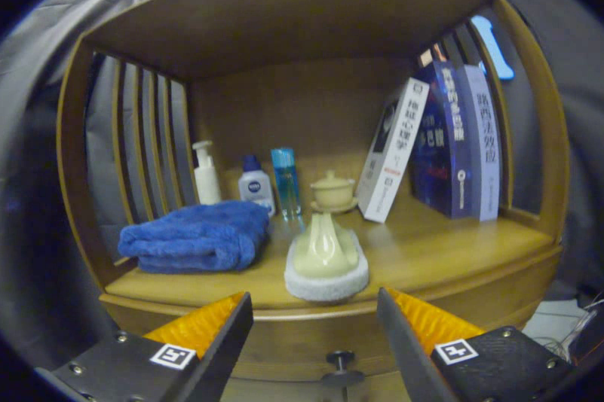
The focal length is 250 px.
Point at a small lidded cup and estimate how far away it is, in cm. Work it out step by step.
Position in the image: (332, 193)
Opposite edges: (311, 191), (354, 191)
Size in the image = 354 − 311 = 43 px
Real size ≈ 7.2 cm
Depth = focal length × real size ÷ size in the image = 250 × 7.2 ÷ 43 = 41.9 cm
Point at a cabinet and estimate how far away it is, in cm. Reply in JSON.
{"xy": [311, 342], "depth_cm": 17.8}
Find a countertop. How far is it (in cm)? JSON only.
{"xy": [454, 251], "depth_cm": 23.1}
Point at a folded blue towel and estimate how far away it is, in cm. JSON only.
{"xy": [197, 236], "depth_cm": 23.8}
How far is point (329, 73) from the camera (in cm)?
47.2
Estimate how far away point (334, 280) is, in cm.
18.2
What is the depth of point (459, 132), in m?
0.29
